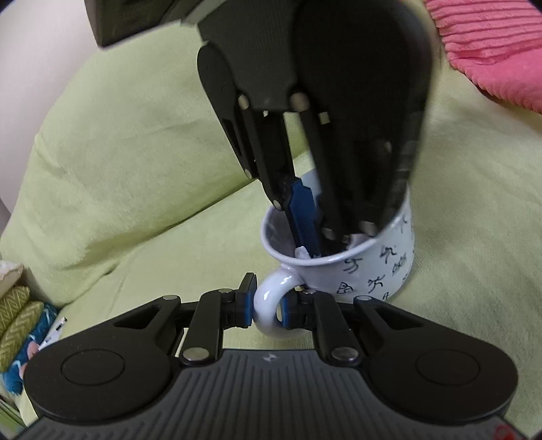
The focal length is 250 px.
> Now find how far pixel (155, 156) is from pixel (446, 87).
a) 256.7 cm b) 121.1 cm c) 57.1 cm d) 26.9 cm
c)
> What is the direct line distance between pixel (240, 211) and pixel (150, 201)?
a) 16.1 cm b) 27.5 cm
b)
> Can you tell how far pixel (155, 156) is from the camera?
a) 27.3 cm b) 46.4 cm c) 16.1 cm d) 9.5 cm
b)
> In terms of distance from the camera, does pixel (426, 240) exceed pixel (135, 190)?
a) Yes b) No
b)
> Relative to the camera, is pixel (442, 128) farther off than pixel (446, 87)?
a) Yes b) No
b)
